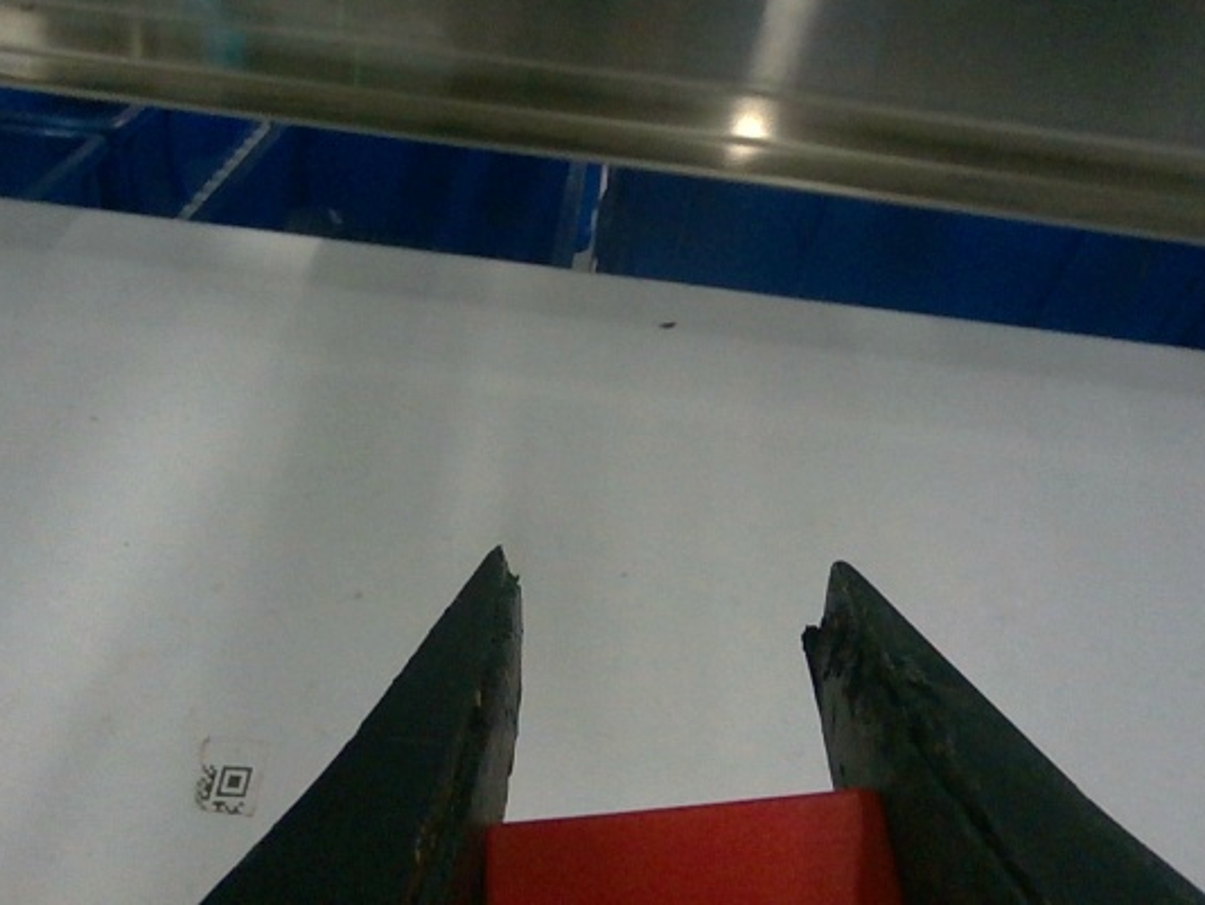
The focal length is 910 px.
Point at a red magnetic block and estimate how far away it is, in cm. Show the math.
Position in the image: (793, 849)
Opposite edges: (488, 847), (887, 847)
Apparent size = 887 − 488 = 399 px
Real size ≈ 3.4 cm
Depth = focal length × real size ÷ apparent size = 910 × 3.4 ÷ 399 = 7.8 cm
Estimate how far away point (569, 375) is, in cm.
36.9
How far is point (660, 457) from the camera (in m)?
0.35
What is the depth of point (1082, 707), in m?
0.30
